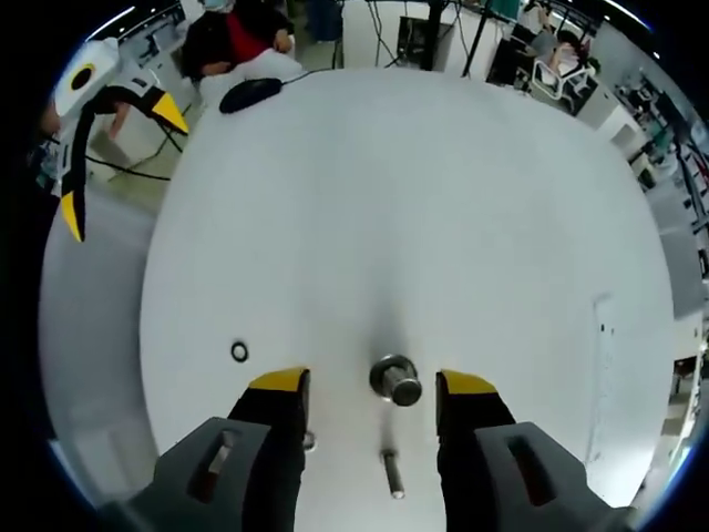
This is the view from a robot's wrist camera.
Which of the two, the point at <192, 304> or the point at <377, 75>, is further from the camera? The point at <377, 75>.
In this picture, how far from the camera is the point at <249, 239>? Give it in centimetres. 21.1 cm.
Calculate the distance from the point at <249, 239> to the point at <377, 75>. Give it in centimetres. 34.4 cm.
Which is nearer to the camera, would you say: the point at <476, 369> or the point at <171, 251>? The point at <476, 369>.
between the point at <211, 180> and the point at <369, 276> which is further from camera The point at <211, 180>.
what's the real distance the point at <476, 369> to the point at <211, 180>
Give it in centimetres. 35.8 cm.
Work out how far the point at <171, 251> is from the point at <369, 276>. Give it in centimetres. 23.2 cm.
